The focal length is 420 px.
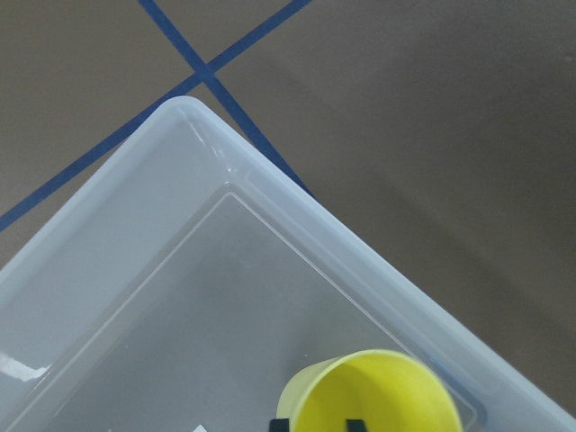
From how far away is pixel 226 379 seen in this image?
0.262m

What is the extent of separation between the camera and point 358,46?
0.303m

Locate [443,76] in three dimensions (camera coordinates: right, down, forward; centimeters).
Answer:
(10.8, -10.0, 29.3)

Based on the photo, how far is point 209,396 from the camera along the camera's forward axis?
0.855 feet

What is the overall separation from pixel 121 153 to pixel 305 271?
0.136 metres

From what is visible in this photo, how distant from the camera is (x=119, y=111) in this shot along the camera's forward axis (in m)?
0.308

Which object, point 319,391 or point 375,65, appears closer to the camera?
point 319,391

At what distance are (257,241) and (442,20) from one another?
0.208 m

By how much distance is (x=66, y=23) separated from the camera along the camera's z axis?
1.078 ft

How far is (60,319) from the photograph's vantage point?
269 millimetres

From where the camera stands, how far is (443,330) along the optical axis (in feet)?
0.611

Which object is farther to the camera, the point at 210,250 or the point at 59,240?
the point at 210,250

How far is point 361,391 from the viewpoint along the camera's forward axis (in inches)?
9.42

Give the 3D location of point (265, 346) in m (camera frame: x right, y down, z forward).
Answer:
(-0.015, 0.081, 0.264)

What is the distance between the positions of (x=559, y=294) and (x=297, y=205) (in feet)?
0.583

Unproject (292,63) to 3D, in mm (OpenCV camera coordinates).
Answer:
(3, -113, 305)

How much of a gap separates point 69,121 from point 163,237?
0.389ft

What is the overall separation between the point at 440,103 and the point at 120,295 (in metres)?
0.253

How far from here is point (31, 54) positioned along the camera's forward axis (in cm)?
32.5

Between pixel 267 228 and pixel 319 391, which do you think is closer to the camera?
pixel 319 391

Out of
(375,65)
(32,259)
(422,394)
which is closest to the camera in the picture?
(32,259)

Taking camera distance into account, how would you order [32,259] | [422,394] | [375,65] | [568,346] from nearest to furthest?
1. [32,259]
2. [422,394]
3. [568,346]
4. [375,65]

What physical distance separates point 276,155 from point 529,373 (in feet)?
0.684
